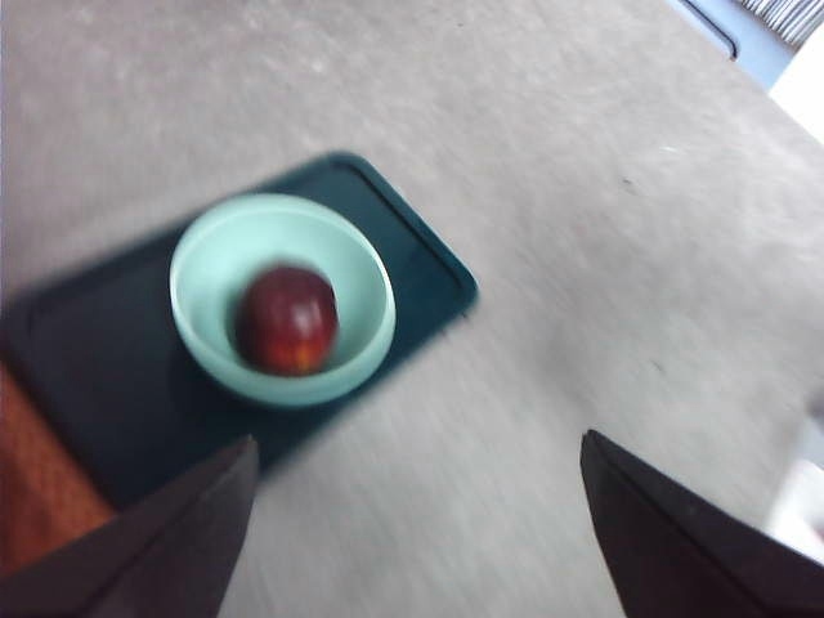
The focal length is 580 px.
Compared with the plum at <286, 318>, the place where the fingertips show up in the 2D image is lower.
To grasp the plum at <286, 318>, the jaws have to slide left.
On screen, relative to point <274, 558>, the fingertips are higher.
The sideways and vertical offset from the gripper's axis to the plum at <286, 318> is 7 cm left and 4 cm down.
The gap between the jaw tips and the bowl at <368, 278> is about 25 cm.
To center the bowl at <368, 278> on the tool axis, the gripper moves 3 cm left and 4 cm down.
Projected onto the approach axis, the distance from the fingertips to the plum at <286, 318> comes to 19 cm.
